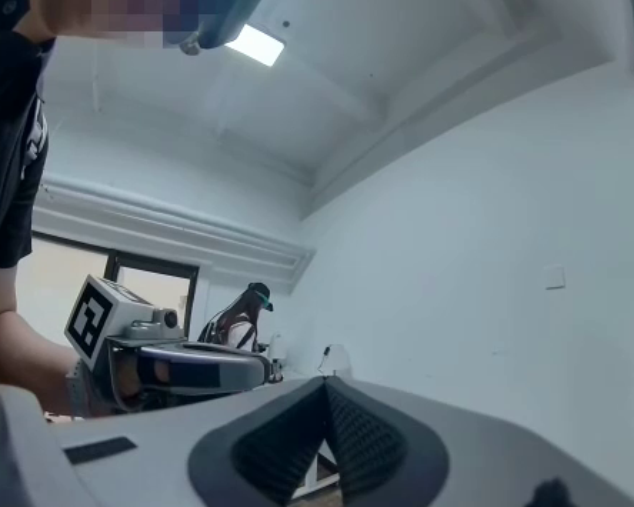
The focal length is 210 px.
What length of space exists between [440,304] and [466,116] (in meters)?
1.489

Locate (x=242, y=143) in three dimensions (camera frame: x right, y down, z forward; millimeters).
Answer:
(-982, -1454, 2628)

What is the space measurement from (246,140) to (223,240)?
4.558 feet

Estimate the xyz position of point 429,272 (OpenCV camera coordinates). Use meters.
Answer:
(0.690, 0.107, 1.228)

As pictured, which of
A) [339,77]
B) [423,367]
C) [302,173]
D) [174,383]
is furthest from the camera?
[302,173]

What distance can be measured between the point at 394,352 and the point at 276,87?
2651 mm

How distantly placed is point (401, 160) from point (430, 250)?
0.826m

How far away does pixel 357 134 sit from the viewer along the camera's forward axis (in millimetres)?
2440

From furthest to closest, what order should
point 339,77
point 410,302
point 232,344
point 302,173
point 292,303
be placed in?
point 302,173
point 292,303
point 339,77
point 232,344
point 410,302

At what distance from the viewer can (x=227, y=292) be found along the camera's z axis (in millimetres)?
2295

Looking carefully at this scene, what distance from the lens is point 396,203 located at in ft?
5.204

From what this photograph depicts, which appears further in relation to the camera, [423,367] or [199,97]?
[199,97]

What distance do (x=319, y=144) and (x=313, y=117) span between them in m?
0.416

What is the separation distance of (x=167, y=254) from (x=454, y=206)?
2594mm

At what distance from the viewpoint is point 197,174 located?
7.344ft

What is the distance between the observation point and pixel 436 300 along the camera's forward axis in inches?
44.90

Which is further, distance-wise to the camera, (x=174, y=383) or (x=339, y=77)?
(x=339, y=77)

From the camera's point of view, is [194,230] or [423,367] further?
[194,230]

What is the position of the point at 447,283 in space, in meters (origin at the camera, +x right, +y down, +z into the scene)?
(0.749, 0.163, 1.108)

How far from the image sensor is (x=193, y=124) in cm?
230.0

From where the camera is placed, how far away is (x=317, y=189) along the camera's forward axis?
116.21 inches

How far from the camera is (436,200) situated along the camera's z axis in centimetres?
129.5

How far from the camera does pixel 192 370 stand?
12.6cm
